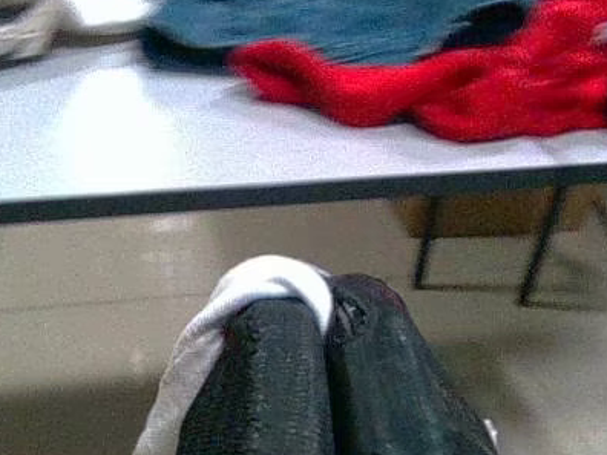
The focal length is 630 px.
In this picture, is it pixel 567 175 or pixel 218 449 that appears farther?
pixel 567 175

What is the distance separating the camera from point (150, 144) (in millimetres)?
380

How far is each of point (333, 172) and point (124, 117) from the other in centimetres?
15.2

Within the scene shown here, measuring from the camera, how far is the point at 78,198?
0.32m

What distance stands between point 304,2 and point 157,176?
1.157 feet

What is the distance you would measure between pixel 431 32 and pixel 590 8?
0.346 ft

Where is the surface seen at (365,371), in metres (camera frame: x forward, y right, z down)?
(0.069, 0.007, 0.016)

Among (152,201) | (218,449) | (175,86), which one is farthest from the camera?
(175,86)

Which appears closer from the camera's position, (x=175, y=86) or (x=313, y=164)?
(x=313, y=164)

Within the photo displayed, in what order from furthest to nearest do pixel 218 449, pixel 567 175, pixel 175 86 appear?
pixel 175 86 → pixel 567 175 → pixel 218 449

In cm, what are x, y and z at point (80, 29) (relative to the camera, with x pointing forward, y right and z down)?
(52.5, -18.8, -16.7)

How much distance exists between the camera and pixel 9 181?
328 mm

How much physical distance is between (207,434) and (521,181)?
1.174 feet

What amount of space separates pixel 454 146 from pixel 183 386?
0.35 metres

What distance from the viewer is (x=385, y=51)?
46.8 cm

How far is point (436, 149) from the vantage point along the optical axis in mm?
402

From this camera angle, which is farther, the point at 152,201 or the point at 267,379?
the point at 152,201

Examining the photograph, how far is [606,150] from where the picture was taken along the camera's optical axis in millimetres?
418

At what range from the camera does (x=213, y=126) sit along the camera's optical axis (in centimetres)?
41.2

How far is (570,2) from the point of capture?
446 millimetres

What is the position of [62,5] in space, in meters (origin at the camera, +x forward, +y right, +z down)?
(0.502, -0.195, -0.180)

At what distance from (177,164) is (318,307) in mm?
290

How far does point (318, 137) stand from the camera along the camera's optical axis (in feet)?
1.33
